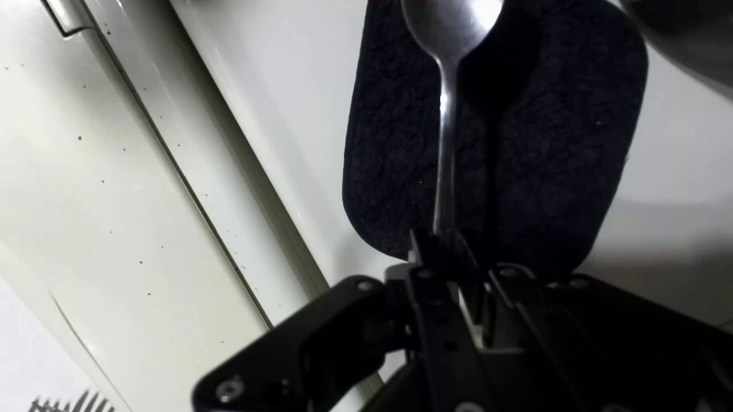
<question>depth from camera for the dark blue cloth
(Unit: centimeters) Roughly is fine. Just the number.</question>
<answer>22</answer>
